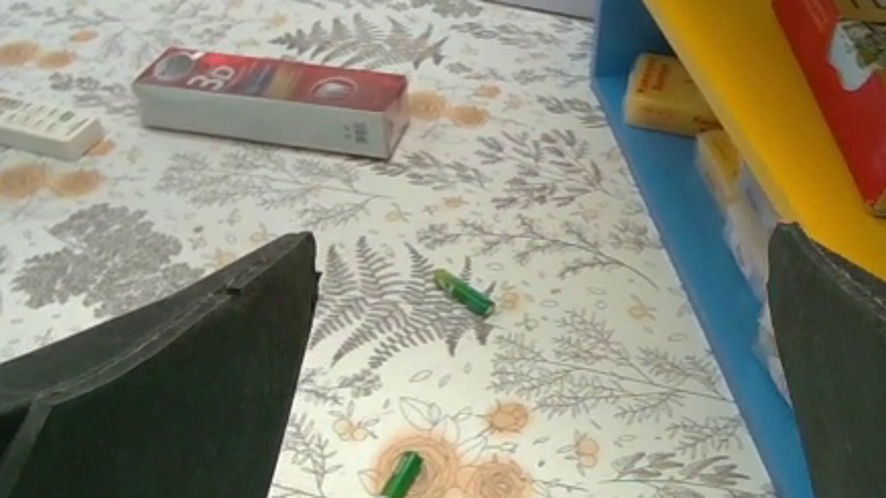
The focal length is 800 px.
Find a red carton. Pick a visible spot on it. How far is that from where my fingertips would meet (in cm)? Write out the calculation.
Where the fingertips would meet: at (541, 250), depth ≈ 14.9 cm
Red carton: at (257, 98), depth ≈ 57.5 cm
Ahead = object depth - fingertip depth = 57.5 - 14.9 = 42.6 cm
Right of the fingertips ≈ -20.9 cm
Down from the fingertips ≈ -5.4 cm
Straight-line distance = sqrt(ahead^2 + right^2 + down^2) = sqrt(42.6^2 + (-20.9)^2 + (-5.4)^2) = 47.8 cm
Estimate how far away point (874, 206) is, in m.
0.350
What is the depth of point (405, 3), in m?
0.774
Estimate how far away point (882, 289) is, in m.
0.113
